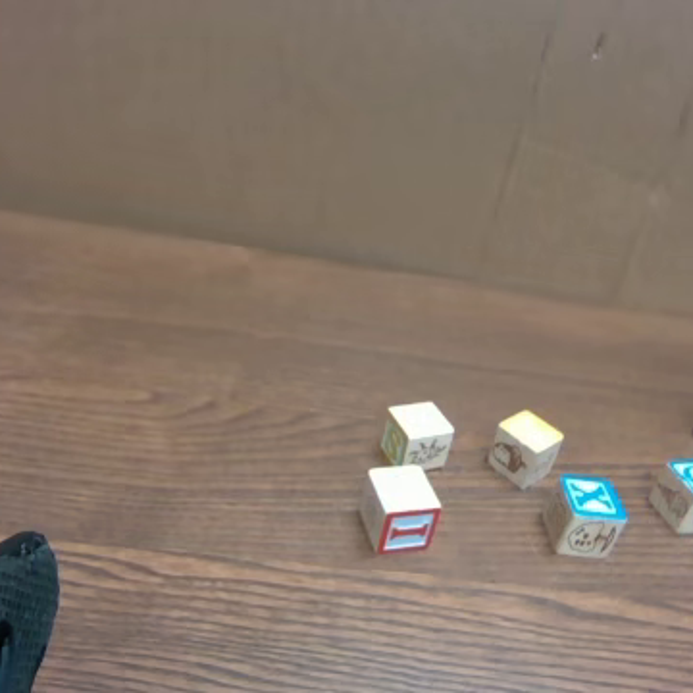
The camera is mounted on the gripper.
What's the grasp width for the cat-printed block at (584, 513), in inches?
1.7 inches

